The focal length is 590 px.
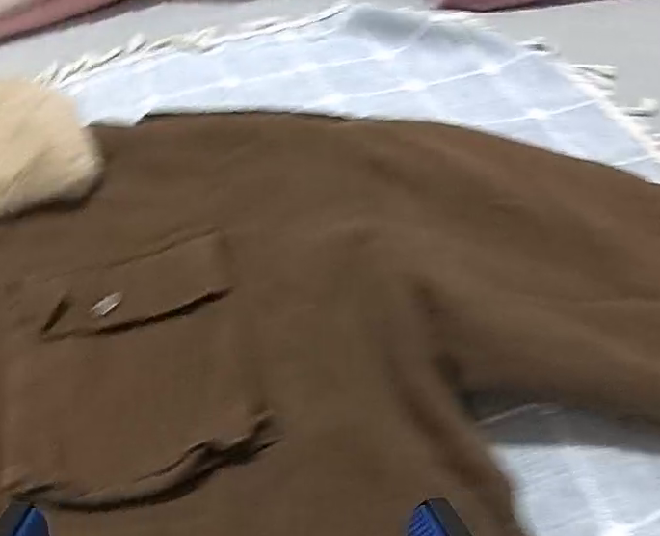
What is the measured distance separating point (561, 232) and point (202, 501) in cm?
20.1

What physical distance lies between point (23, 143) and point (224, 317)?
189 millimetres

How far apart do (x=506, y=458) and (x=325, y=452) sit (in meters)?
0.081

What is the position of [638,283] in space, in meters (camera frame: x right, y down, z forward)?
(0.151, 0.003, 0.264)

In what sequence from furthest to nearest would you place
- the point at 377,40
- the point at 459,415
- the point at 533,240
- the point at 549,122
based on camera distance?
the point at 377,40 > the point at 549,122 > the point at 533,240 > the point at 459,415

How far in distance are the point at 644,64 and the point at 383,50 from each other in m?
0.249

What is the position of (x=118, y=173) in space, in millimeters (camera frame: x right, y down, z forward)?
(-125, -60, 342)

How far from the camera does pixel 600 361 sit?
0.230m

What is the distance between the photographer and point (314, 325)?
0.253 m

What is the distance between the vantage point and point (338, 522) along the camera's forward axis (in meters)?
0.195

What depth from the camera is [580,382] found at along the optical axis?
0.225 metres

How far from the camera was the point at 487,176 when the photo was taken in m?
0.296

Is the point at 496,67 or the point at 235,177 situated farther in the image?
the point at 496,67

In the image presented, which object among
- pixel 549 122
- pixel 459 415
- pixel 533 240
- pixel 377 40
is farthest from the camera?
pixel 377 40

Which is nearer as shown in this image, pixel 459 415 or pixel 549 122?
pixel 459 415

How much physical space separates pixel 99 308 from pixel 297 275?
0.099 meters

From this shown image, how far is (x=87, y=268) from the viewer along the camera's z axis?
0.300 metres

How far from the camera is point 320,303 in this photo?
0.853 feet

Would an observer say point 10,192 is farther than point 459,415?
Yes

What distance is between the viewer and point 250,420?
0.226 metres

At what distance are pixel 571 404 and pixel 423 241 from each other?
0.097m

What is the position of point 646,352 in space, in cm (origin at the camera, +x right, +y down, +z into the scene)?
(14.3, 3.2, 23.8)

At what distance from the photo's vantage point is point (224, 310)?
271mm
